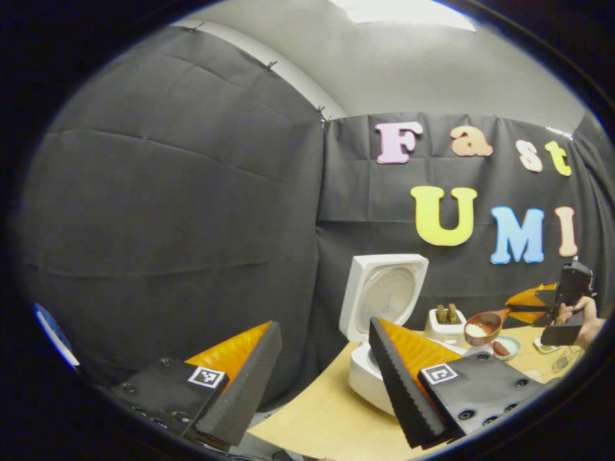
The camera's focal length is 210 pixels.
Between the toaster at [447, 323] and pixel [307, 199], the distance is 97 cm.
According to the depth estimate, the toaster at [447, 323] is 51 cm from the camera.
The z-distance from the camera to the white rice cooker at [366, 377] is 34 cm.
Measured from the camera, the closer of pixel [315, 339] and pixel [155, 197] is pixel [155, 197].
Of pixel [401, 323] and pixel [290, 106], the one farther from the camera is pixel [290, 106].
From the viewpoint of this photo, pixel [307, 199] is 115 cm away.
